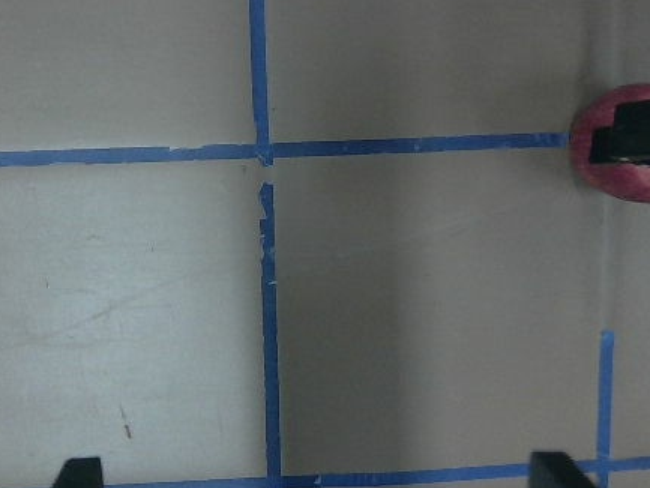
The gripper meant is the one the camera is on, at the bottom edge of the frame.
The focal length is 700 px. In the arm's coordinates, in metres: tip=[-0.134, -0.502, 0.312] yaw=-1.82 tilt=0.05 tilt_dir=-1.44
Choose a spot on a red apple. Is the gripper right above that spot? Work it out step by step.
Red apple: at (640, 183)
Going straight down, the gripper lands at: (259, 258)
Offset right in the image ≈ 0.230 m
Offset up in the image ≈ 0.048 m
Image right, in the arm's axes = (cos(yaw), sin(yaw)) = (cos(-1.82), sin(-1.82)) = (-0.247, -0.969)
Image up, in the arm's axes = (-sin(yaw), cos(yaw)) = (0.969, -0.247)
Move = offset right × image right + offset up × image up = 0.230 × (-0.247, -0.969) + 0.048 × (0.969, -0.247) = (-0.010, -0.235) m
Target = tip + move = (-0.134, -0.502) + (-0.010, -0.235) = (-0.144, -0.737) m
Distance to move = √((-0.010)² + (-0.235)²) = 0.235 m
Lined up (within 0.02 m)? 0.235 ≥ 0.02, so no
